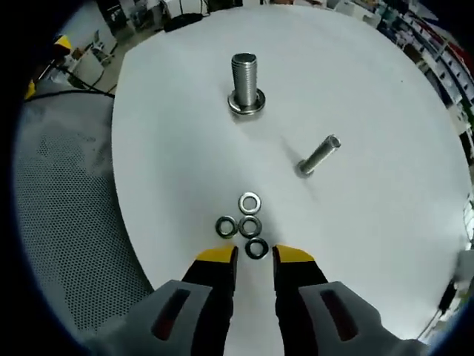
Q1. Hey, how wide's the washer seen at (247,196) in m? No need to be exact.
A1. 0.02

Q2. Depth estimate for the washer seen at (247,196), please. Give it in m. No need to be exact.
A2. 0.13

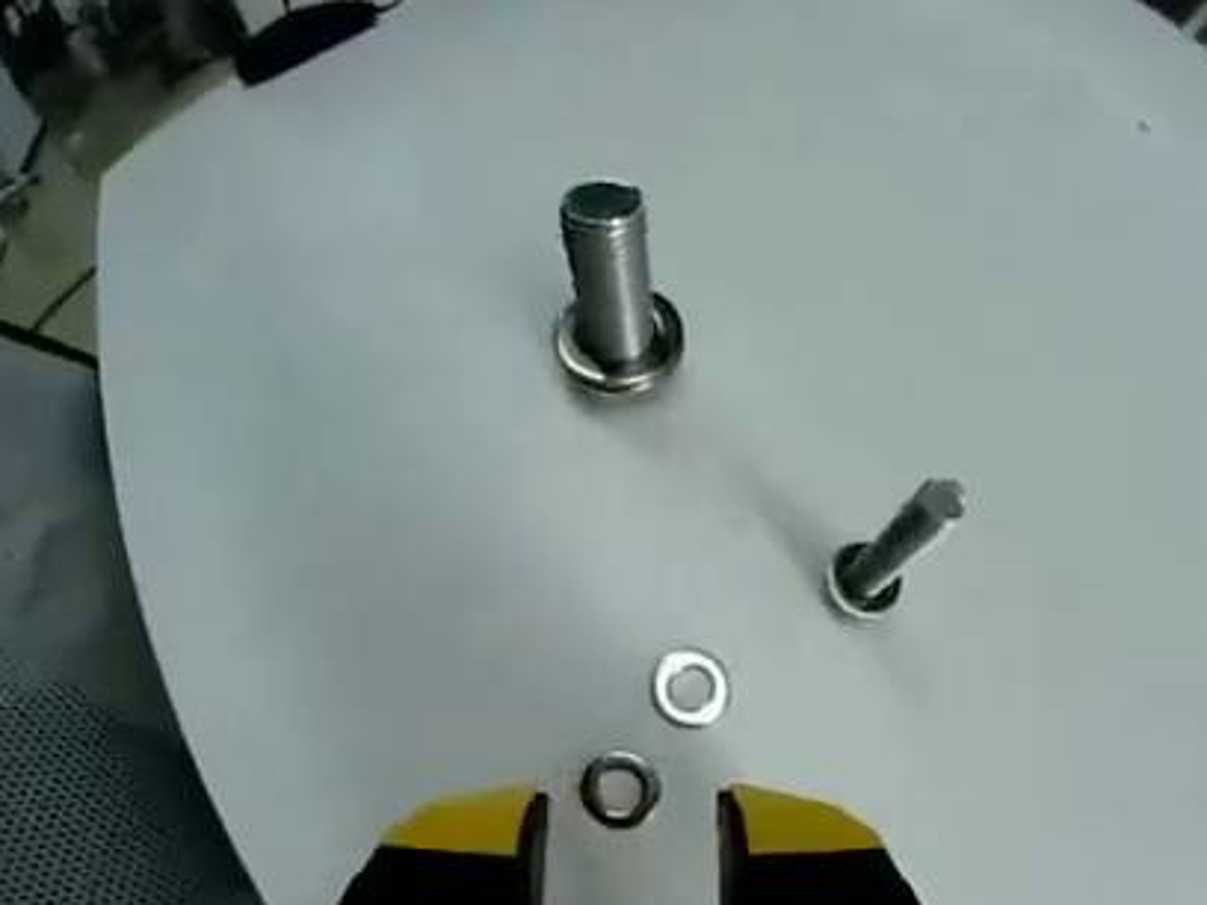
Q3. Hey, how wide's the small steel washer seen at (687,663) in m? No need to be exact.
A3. 0.02

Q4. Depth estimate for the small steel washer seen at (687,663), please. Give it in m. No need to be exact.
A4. 0.15

